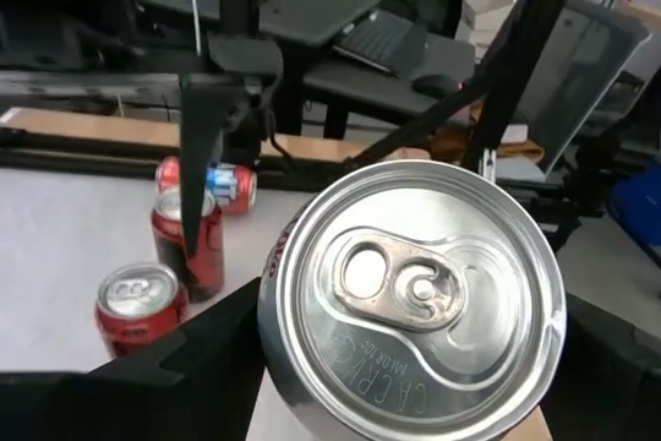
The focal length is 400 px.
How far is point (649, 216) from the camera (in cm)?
206.8
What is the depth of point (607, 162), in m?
0.632
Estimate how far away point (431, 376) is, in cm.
7.7
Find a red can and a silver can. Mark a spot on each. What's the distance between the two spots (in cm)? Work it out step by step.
Red can: pixel (141, 299), depth ≈ 28.6 cm
Silver can: pixel (413, 312), depth ≈ 8.0 cm
Difference in the image plane ≈ 16.7 cm
Depth difference = 28.6 - 8.0 = 20.6 cm
Distance = √(difference in the image plane² + depth difference²) = √(16.7² + 20.6²) = 26.5 cm
